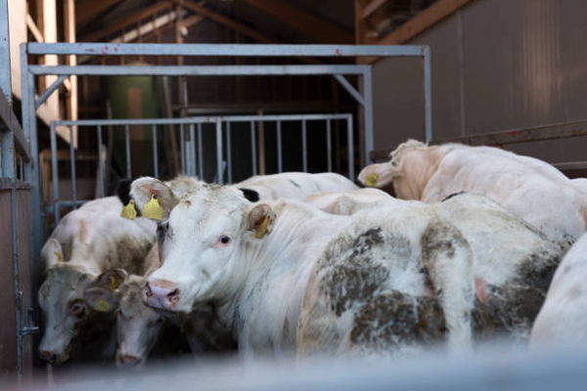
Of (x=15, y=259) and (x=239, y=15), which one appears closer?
(x=15, y=259)

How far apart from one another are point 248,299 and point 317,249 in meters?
0.44

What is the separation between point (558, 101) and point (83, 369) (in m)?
4.93

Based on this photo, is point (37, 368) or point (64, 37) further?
point (64, 37)

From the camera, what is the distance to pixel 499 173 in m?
4.01

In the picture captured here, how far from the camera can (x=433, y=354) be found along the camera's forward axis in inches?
66.3

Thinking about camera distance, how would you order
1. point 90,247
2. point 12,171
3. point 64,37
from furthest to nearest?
point 64,37 > point 90,247 > point 12,171

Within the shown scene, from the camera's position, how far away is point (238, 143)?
18.4 m

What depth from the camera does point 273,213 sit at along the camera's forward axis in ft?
10.2

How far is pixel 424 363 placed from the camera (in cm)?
65

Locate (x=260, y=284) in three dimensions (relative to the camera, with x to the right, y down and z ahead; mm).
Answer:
(-151, 411, 3051)

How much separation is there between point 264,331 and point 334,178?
3.29 meters

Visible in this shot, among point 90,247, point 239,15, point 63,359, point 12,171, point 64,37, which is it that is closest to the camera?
point 12,171

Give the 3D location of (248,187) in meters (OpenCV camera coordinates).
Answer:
(-0.35, -0.06, 5.18)

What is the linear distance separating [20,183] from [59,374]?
180cm

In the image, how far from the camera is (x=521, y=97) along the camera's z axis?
23.2 ft

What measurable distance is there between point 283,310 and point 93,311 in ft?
8.77

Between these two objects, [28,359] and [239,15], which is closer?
[28,359]

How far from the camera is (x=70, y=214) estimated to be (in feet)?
19.7

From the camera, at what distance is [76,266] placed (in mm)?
4961

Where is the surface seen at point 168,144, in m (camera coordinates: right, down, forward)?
(-2.78, -1.15, 14.83)

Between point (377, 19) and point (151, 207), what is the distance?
8.63m

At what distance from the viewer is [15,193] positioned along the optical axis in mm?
3443
